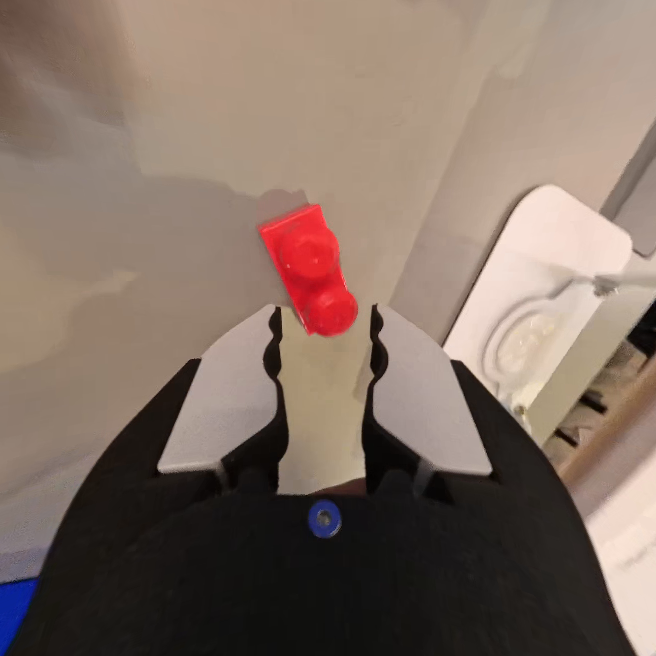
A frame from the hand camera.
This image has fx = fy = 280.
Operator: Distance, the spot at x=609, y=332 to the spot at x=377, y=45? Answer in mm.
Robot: Around 372 millimeters.
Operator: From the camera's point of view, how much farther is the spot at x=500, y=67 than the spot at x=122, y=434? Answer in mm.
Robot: Around 82 millimeters.
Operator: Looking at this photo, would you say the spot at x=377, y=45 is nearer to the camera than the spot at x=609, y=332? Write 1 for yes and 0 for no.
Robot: 1
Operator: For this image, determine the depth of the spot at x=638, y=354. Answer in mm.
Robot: Around 1969 millimeters.
